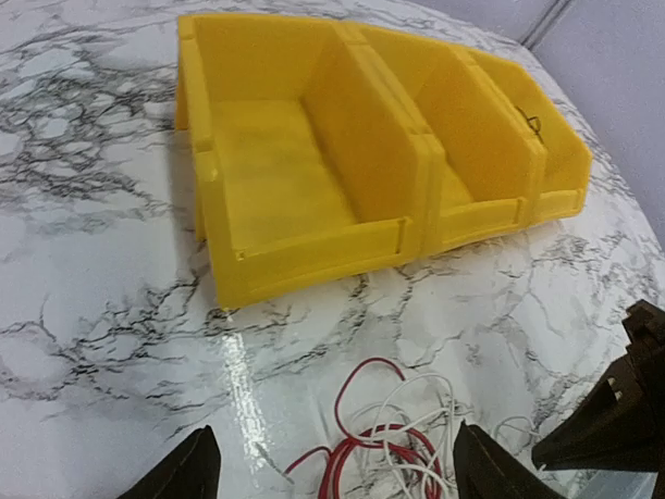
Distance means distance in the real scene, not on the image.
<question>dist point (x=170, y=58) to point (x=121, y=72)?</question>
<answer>About 2 inches</answer>
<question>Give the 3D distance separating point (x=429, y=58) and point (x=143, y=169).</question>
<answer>About 10 inches</answer>
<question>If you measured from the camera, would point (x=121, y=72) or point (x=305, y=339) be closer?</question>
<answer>Point (x=305, y=339)</answer>
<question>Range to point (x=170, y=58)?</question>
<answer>About 11 inches</answer>
